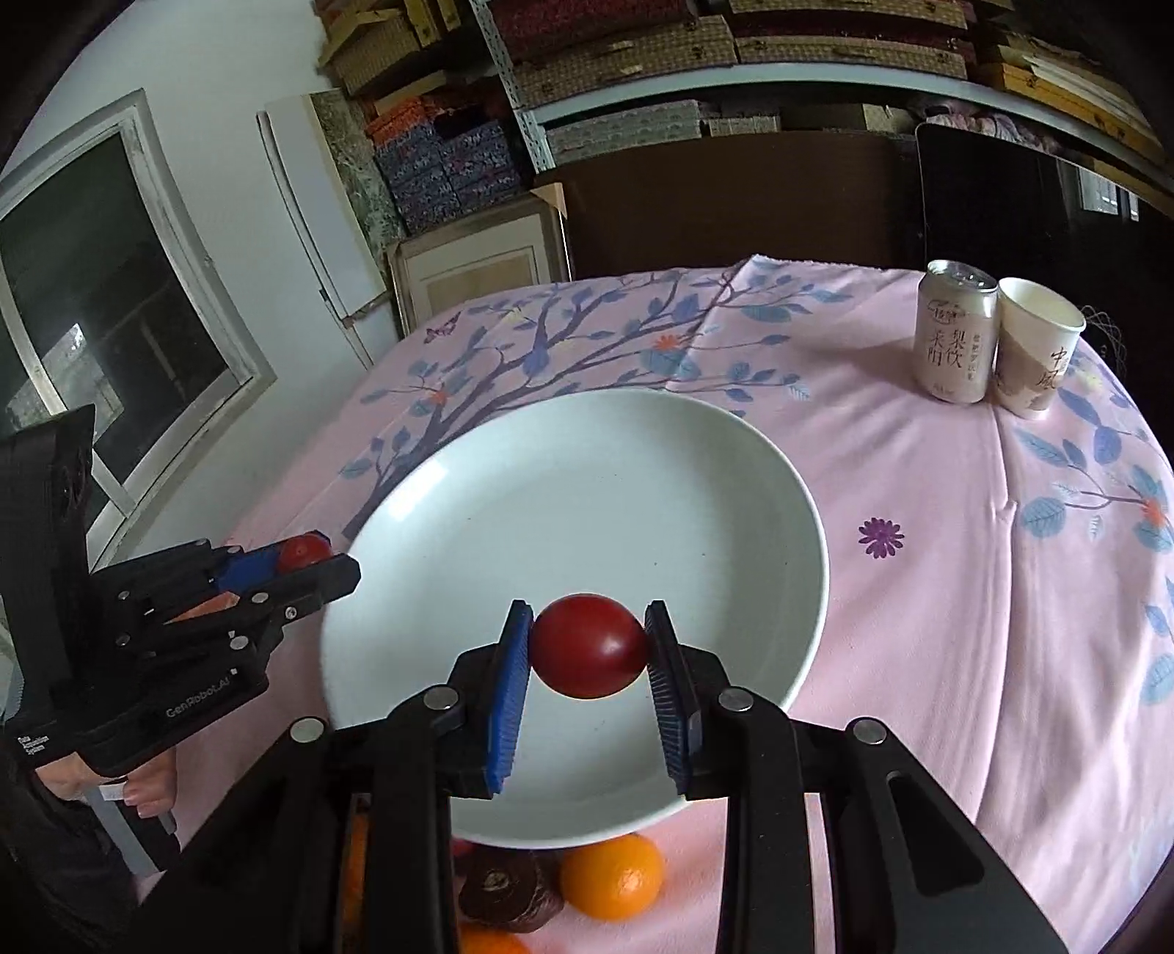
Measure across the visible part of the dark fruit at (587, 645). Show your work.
Physical size ≈ 2.6 cm
Edge pixels: (587, 594), (587, 698)
Apparent size = 698 - 594 = 104 px
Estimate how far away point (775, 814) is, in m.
0.046
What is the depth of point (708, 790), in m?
0.064
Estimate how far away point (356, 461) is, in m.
0.391
